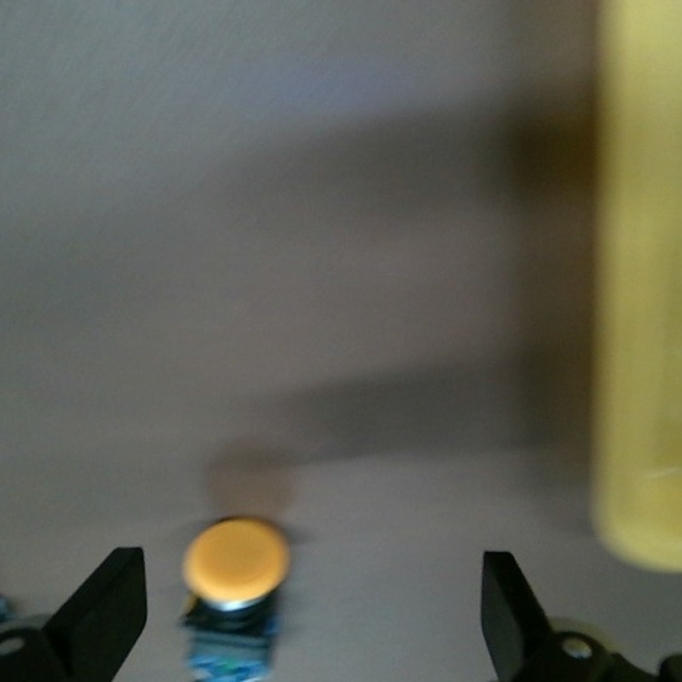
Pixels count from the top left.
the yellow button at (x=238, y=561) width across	4.1 cm
